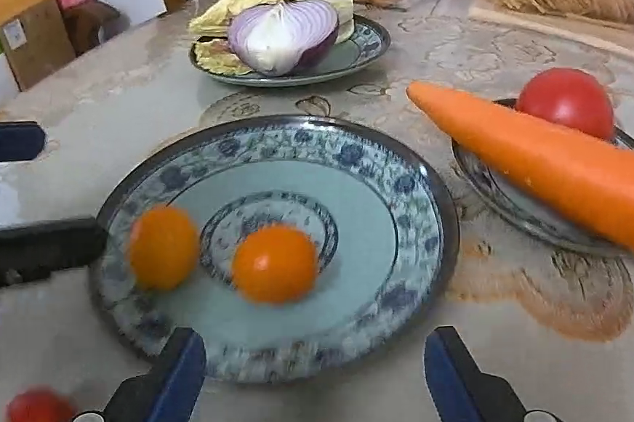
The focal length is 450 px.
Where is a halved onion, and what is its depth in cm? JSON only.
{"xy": [286, 35], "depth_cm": 31.3}
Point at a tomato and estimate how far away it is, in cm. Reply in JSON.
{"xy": [568, 97], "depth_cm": 22.1}
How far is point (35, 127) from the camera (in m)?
0.17
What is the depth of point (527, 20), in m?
0.45
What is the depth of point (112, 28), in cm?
154.8
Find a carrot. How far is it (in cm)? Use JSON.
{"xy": [625, 195], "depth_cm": 16.3}
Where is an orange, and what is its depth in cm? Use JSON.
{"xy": [273, 264], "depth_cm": 17.1}
